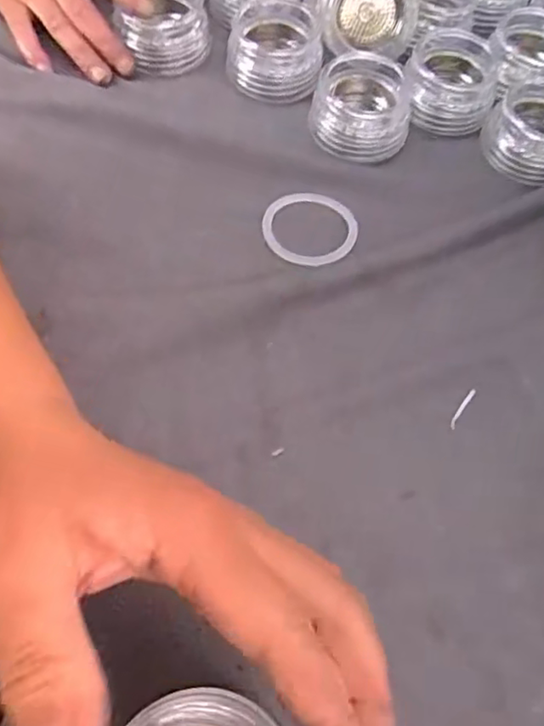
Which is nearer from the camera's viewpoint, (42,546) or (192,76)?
(42,546)

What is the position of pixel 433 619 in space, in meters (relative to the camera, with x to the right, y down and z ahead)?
(0.074, 0.117, 0.280)

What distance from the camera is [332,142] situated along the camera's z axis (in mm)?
390

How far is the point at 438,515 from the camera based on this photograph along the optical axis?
0.299 meters

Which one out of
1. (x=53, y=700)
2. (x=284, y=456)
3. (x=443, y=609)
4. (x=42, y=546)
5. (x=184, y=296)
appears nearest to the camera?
(x=53, y=700)

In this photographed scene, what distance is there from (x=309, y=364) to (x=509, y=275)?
13.0 cm

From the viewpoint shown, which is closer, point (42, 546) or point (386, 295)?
point (42, 546)

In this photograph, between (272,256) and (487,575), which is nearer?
(487,575)

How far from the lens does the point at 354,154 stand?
390mm

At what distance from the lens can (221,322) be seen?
0.338 m

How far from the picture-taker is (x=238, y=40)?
397mm

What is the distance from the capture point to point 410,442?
315 millimetres

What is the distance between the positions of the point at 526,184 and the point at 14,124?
0.322 m

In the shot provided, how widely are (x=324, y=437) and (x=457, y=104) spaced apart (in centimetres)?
23.1

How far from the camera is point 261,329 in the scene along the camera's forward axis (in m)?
0.336

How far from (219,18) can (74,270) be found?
0.717ft

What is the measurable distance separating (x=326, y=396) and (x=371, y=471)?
0.149 feet

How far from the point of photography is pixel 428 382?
33.0 centimetres

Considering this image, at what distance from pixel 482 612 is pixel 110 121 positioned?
1.157ft

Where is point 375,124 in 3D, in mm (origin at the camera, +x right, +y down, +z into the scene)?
(63, -144, 378)

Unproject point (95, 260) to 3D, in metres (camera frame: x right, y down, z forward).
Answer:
(-0.100, -0.058, 0.361)

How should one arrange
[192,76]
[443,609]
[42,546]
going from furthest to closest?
[192,76] > [443,609] > [42,546]

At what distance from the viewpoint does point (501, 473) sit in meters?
0.306
